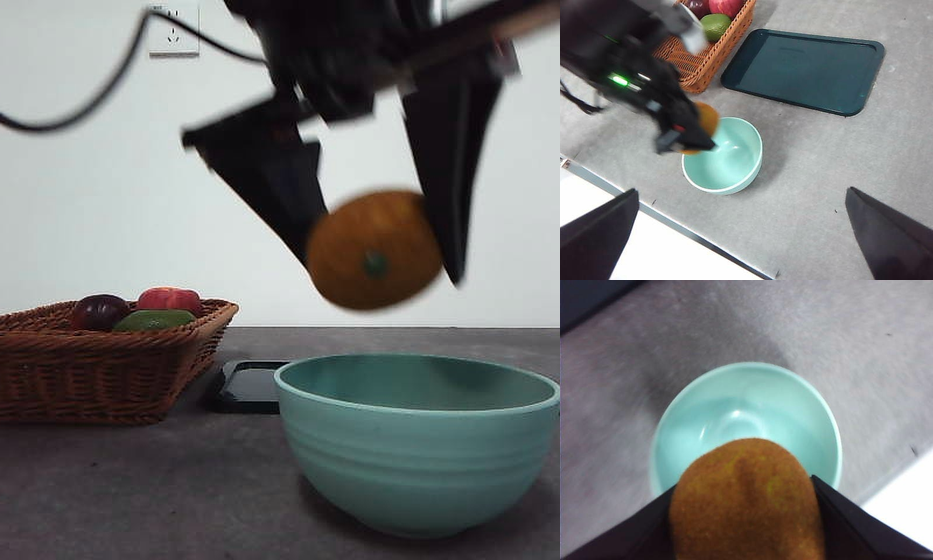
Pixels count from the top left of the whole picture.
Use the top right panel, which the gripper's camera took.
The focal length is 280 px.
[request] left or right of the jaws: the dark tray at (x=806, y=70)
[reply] right
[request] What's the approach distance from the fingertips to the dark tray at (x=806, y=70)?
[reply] 40.7 centimetres
